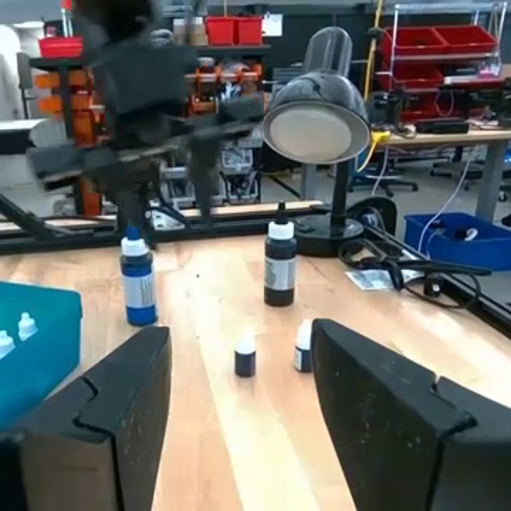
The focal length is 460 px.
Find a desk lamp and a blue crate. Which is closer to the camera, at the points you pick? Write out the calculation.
Desk lamp: pixel (317, 134), depth ≈ 54.0 cm
Blue crate: pixel (487, 253), depth ≈ 228.8 cm
Comparison: 54.0 < 228.8
Closer to the camera: desk lamp
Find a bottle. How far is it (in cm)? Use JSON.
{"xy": [278, 242], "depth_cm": 51.1}
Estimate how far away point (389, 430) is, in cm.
7.1
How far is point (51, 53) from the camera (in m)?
2.41
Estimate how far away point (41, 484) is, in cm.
3.7
